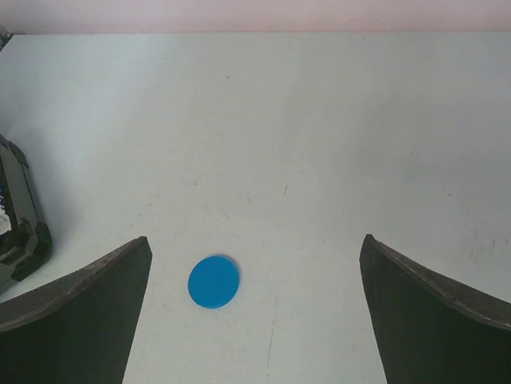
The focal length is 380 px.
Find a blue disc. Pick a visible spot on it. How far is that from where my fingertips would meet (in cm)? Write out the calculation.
Where the fingertips would meet: at (253, 247), depth ≈ 14.9 cm
Blue disc: at (214, 275), depth ≈ 36.1 cm
Ahead = object depth - fingertip depth = 36.1 - 14.9 = 21.2 cm
Right of the fingertips ≈ -3.9 cm
Down from the fingertips ≈ 5.0 cm
Total distance = sqrt(ahead^2 + right^2 + down^2) = sqrt(21.2^2 + (-3.9)^2 + 5.0^2) = 22.1 cm
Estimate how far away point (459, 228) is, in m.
0.324
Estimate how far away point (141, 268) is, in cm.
13.8
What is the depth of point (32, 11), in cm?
65.6
